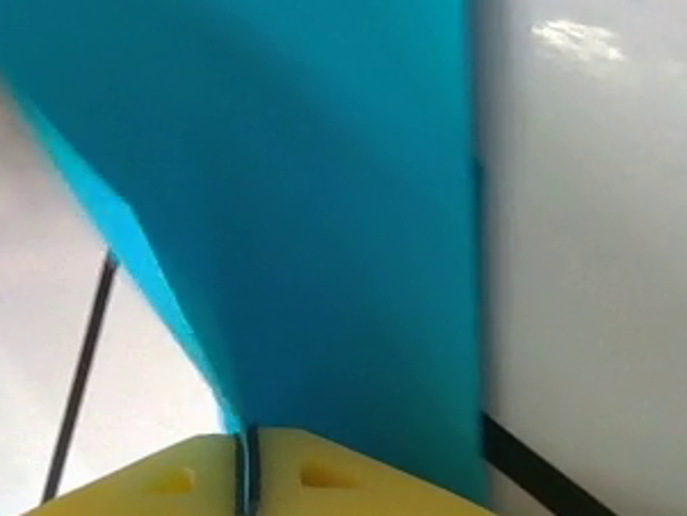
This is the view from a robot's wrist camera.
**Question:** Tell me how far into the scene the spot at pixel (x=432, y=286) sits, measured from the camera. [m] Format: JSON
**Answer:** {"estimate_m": 0.093}

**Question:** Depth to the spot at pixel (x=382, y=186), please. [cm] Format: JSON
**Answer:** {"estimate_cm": 9.6}

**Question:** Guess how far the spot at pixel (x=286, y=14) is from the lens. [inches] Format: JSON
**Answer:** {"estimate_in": 4.1}

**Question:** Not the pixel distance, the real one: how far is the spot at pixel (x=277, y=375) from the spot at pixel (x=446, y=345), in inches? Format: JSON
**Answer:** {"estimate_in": 0.9}

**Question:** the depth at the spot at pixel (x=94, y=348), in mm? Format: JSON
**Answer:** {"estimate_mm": 144}

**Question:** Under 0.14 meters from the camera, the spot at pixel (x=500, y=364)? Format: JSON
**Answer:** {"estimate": true}

